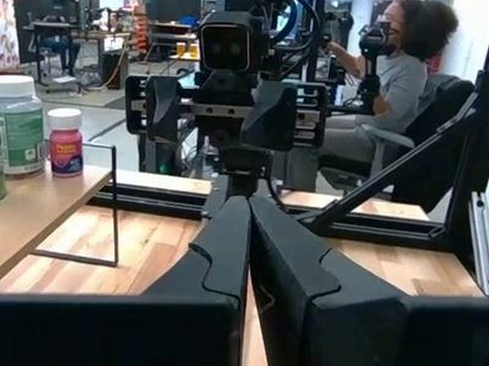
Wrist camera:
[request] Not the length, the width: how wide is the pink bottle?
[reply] Something like 36 mm.
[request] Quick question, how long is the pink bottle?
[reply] 82 mm or so.
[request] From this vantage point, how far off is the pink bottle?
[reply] Somewhere near 473 mm.
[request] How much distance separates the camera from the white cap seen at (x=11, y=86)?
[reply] Roughly 449 mm from the viewpoint.
